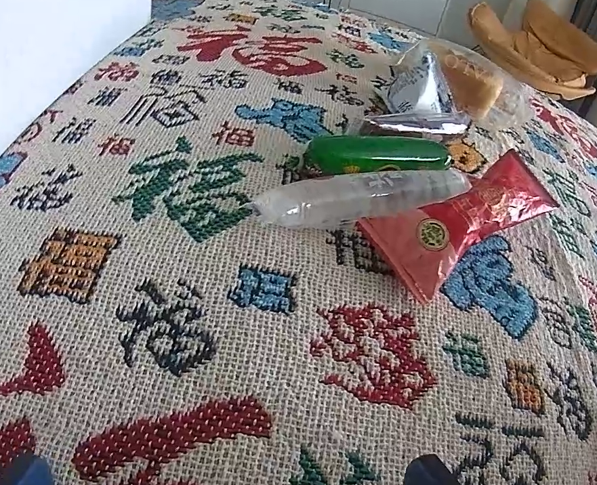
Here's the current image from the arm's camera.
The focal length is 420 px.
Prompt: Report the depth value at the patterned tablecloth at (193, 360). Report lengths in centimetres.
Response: Somewhere near 12.7 centimetres.

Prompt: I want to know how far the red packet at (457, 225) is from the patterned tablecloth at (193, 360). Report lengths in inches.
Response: Just about 4.8 inches.

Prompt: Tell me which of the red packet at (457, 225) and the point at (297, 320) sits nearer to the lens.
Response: Pretty sure it's the point at (297, 320).

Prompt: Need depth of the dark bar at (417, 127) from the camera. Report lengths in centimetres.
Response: The dark bar at (417, 127) sits about 24.4 centimetres away.

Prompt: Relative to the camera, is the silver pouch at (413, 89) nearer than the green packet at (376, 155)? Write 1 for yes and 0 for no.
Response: 0

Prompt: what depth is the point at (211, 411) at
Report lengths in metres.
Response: That's 0.117 metres.

